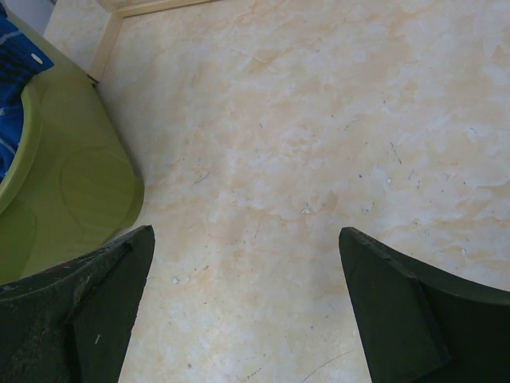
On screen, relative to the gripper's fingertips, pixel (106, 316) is lower.
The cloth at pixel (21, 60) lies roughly 33.1 centimetres from the fingertips.
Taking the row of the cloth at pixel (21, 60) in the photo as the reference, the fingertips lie below it.
